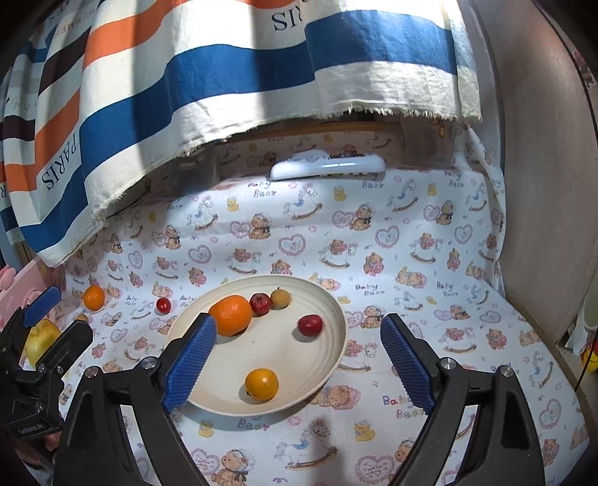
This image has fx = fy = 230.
- From the camera, how far is the spot at 203,201?
a: 17 cm b: 28 cm c: 44 cm d: 11 cm
- b
- hey which is further back, the spot at 268,265 or the spot at 190,369
a: the spot at 268,265 b: the spot at 190,369
- a
- How distant is the spot at 444,258 from the spot at 190,369?
a: 53 cm b: 34 cm
- b
- Which is nearer to us in this shot, the spot at 444,258 or the spot at 354,417?
a: the spot at 444,258 b: the spot at 354,417
- b
